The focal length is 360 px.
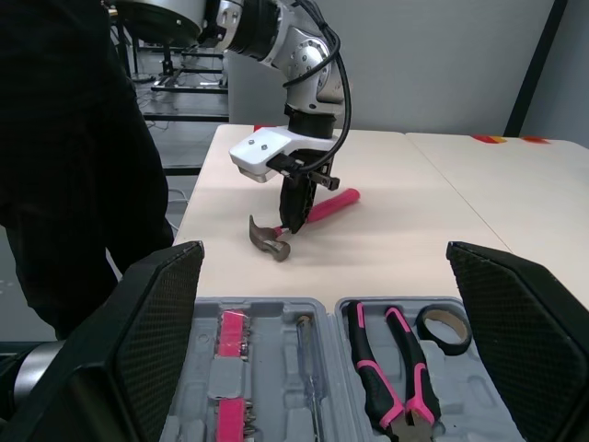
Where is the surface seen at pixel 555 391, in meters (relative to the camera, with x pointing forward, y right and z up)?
(0.062, 0.045, -0.030)

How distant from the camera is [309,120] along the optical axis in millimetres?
343

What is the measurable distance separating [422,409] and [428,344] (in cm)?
5.9

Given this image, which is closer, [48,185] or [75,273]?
[48,185]

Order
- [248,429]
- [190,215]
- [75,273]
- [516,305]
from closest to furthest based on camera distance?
[516,305] → [248,429] → [190,215] → [75,273]

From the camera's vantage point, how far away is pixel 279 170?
327 mm

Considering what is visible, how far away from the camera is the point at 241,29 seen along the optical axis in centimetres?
31.2

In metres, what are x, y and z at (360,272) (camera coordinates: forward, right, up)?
(0.366, 0.065, -0.052)

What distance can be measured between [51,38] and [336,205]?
1.438 feet

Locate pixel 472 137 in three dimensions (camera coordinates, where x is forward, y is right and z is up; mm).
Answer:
(792, 392, 185)

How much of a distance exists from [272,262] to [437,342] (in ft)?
0.561

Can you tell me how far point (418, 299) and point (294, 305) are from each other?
0.352ft

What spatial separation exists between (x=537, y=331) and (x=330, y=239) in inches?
13.50

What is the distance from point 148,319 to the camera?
66 mm

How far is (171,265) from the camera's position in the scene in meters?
0.079

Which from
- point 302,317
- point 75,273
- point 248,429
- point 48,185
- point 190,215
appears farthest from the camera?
point 75,273

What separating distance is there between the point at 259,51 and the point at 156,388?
32.7 cm

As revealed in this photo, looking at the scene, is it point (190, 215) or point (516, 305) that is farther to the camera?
point (190, 215)

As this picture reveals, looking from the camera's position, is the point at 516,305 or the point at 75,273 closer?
the point at 516,305

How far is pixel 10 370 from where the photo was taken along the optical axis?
0.305 metres

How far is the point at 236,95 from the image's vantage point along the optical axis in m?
0.733

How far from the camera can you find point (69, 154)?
22.08 inches

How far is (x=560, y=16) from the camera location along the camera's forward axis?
765mm
